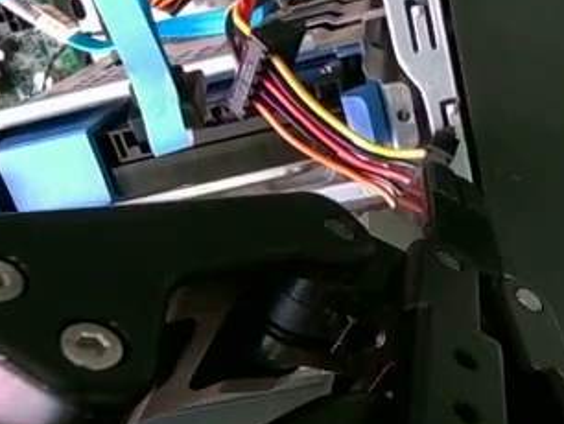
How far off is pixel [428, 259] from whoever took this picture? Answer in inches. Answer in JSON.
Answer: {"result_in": 4.5}
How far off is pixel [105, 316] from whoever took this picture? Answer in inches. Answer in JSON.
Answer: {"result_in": 3.2}
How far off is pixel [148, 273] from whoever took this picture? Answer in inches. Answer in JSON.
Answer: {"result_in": 3.5}
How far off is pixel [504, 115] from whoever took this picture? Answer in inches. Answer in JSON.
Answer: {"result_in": 6.6}
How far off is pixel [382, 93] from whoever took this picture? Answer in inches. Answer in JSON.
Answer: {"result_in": 7.3}
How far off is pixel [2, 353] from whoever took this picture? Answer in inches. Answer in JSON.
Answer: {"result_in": 2.8}
